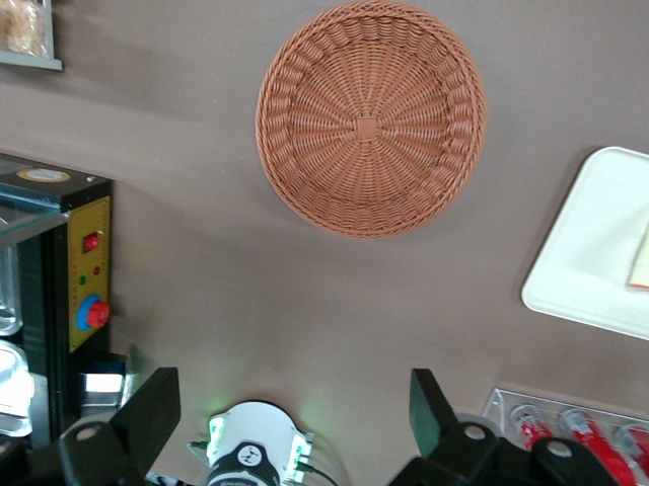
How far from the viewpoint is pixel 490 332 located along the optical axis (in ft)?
2.16

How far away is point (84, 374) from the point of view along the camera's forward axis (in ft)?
2.13

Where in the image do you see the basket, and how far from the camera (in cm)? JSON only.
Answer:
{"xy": [370, 115], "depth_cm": 53.8}

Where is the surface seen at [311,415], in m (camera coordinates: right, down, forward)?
(-0.029, 0.319, 0.748)

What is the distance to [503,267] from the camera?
0.61 m

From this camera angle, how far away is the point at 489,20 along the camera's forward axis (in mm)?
499

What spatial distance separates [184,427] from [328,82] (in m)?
0.70

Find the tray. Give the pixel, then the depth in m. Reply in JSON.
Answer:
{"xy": [598, 254], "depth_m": 0.594}

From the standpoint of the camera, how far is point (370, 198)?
577 millimetres

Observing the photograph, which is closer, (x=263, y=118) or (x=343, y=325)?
(x=263, y=118)

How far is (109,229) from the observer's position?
0.63 meters

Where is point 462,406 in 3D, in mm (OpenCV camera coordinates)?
(248, 289, 715)

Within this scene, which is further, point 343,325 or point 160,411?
point 343,325

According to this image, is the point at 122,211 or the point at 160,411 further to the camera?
the point at 122,211

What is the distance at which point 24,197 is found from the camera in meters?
0.49

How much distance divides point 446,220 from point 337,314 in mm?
236

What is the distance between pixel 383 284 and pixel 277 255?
0.18 meters

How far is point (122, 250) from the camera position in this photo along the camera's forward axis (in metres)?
0.65

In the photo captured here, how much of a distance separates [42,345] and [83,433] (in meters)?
0.60
